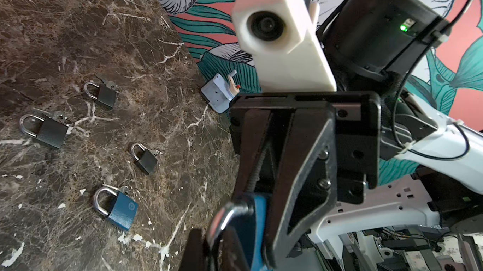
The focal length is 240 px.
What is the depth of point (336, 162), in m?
0.16
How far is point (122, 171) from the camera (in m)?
0.36
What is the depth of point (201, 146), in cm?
55.2
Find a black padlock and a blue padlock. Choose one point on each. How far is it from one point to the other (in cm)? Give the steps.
Black padlock: pixel (50, 135), depth ≈ 29.3 cm
Blue padlock: pixel (121, 208), depth ≈ 32.2 cm
Difference across the image ≈ 12.3 cm
Depth difference = 32.2 - 29.3 = 2.9 cm
Straight-line distance = √(difference across the image² + depth difference²) = √(12.3² + 2.9²) = 12.6 cm
